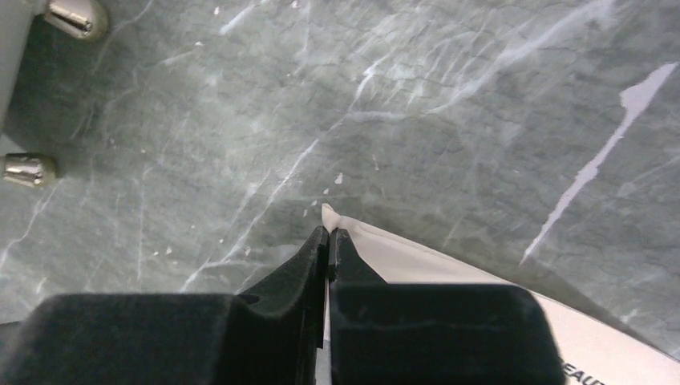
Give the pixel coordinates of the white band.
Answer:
(418, 258)

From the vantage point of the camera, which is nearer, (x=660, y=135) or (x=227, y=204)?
(x=660, y=135)

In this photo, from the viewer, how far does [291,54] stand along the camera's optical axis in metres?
0.178

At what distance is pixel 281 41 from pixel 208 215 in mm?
119

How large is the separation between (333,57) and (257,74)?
0.146 feet

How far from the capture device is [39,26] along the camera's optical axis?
8.89 inches

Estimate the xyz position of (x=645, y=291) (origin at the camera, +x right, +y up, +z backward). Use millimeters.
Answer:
(137, -46, -157)

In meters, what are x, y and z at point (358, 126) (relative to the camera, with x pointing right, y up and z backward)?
(0.006, 0.033, -0.178)

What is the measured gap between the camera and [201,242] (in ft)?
0.772

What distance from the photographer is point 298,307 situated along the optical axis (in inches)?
2.59

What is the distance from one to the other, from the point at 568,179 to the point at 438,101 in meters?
0.068

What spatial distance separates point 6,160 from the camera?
23.7 centimetres

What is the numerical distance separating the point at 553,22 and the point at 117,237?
0.303 metres

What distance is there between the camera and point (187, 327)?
32 millimetres

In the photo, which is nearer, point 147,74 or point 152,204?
point 147,74

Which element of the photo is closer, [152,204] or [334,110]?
[334,110]

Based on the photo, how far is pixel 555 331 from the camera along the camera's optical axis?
0.173 metres

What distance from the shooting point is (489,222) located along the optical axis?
17.1 cm
